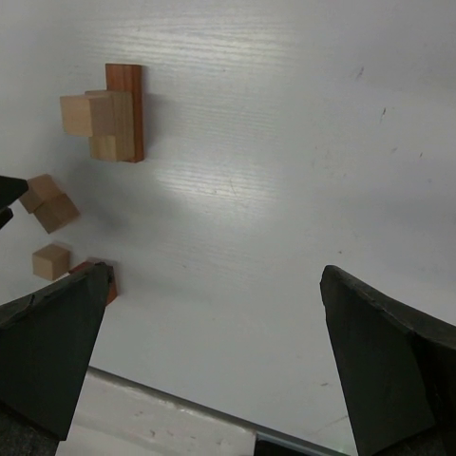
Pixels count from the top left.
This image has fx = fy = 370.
Along the gripper's forward direction, how far do the fingertips have left to the plain tan cube at pixel (51,260), in mm?
Answer:
165 mm.
The gripper must shift which way to line up with the plain tan cube at pixel (51,260), left or right?
Answer:
Left.
